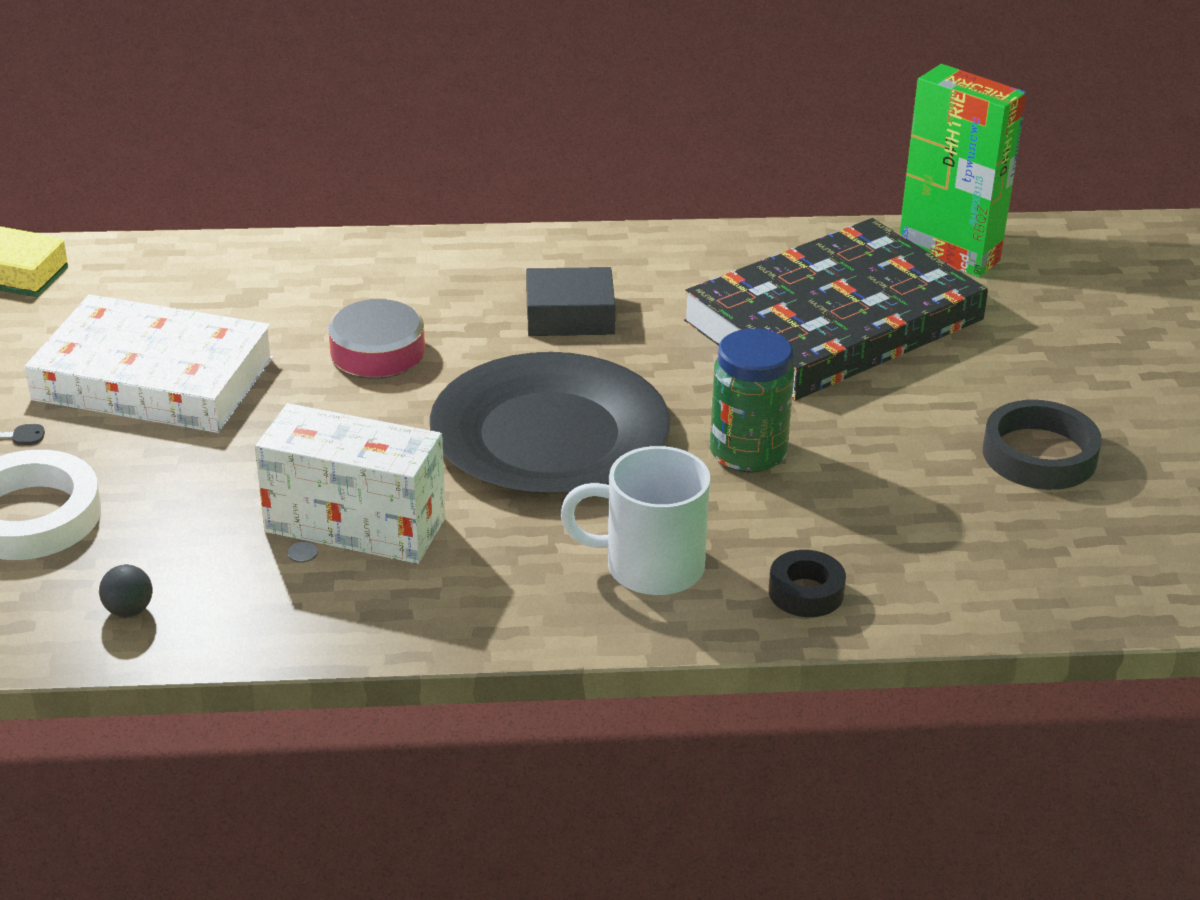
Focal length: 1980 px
Relative to the camera, the book @ x=150, y=363 sits at a depth of 1.7 metres.
Relative to the camera, the coin @ x=302, y=552 sits at a depth of 1.6 metres.
Relative to the camera, the point at x=1128, y=858 sits at a depth of 2.2 metres.
